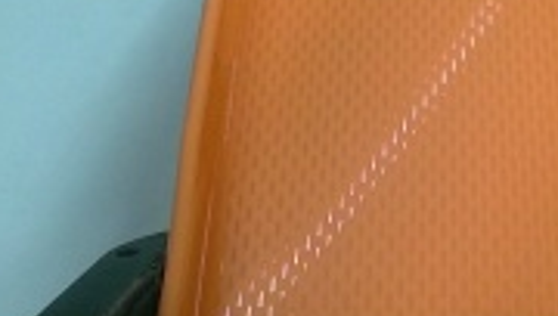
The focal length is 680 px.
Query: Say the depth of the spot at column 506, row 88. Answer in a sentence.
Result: It's 0.087 meters away.
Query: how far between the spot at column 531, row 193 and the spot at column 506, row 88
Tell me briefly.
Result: approx 0.015 meters
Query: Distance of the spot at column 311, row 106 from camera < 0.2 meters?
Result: Yes.
